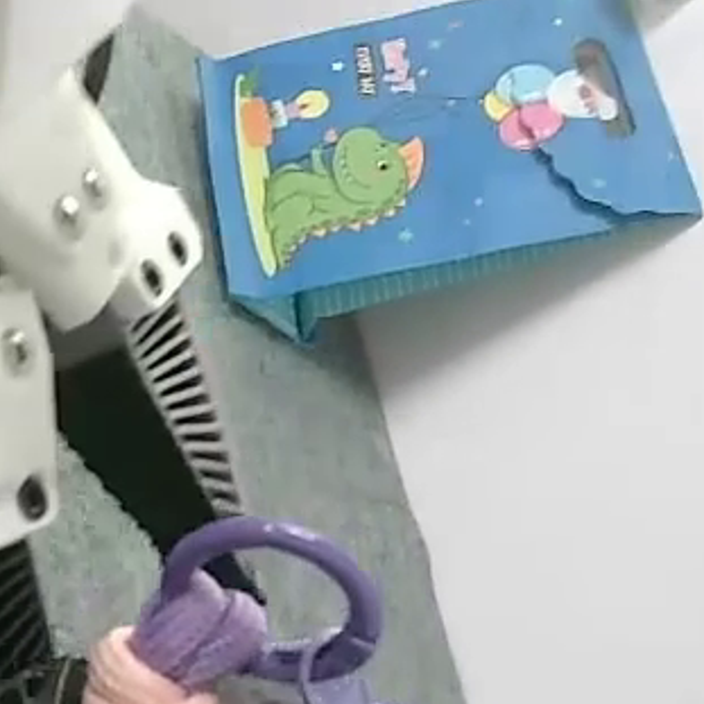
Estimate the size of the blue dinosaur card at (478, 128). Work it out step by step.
True size: about 26.8 cm
Endpoints: (216, 212), (652, 74)
Size in pixels = sqrt((652 - 216)^2 + (212 - 74)^2) = 457 px
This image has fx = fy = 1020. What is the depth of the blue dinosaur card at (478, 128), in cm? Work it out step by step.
Distance from the camera = focal length * true size / size in pixels = 1020 * 26.8 / 457 = 59.8 cm
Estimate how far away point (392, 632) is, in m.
0.576
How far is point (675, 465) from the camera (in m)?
0.551
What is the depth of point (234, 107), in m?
0.655
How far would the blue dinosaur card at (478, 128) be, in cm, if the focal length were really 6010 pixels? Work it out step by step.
Distance from the camera = focal length * true size / size in pixels = 6010 * 26.8 / 457 = 352.4 cm
